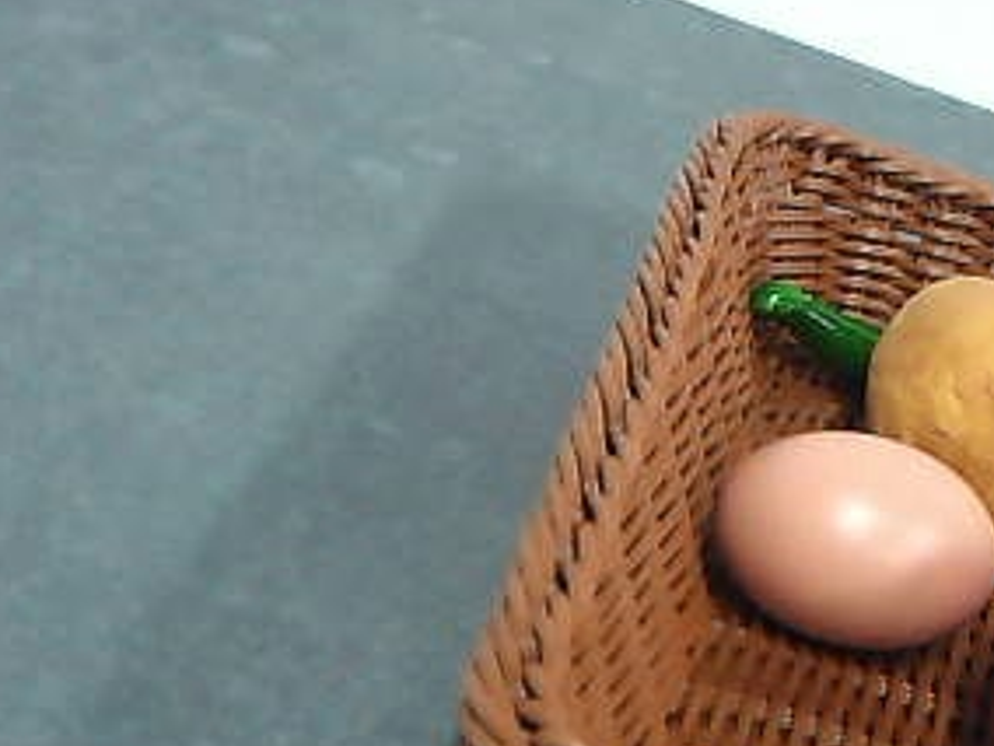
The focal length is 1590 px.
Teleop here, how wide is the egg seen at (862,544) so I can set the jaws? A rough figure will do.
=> 6cm, roughly.
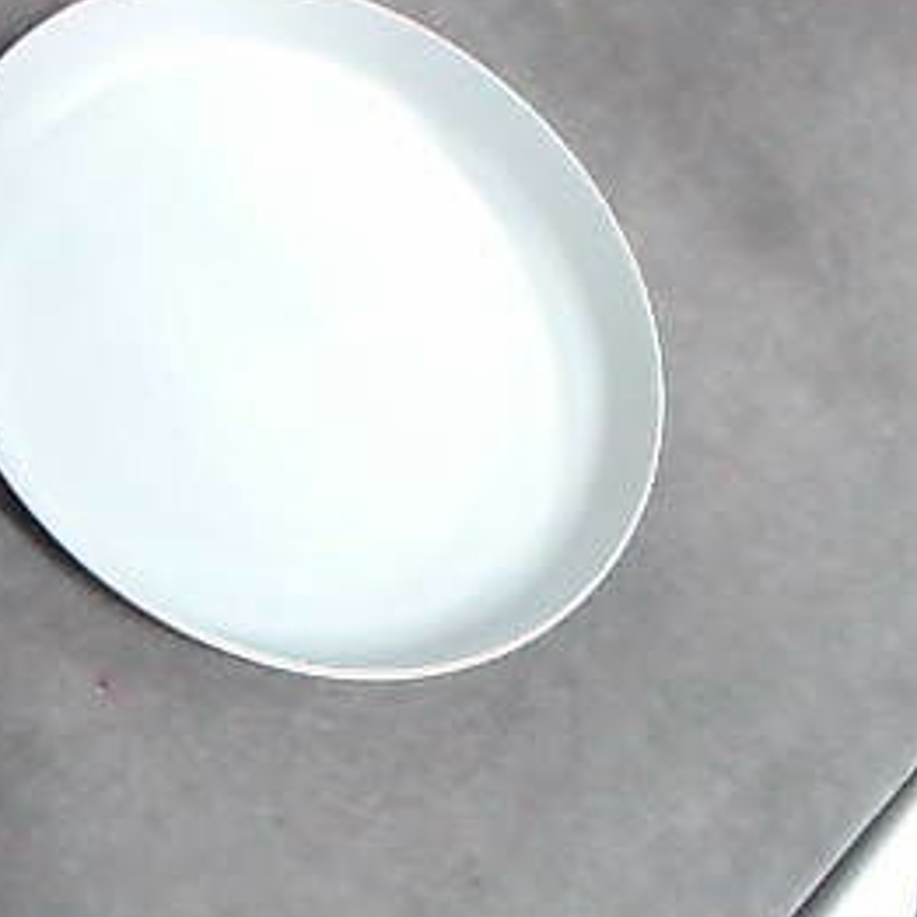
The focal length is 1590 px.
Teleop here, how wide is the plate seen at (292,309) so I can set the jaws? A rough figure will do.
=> 19cm, roughly.
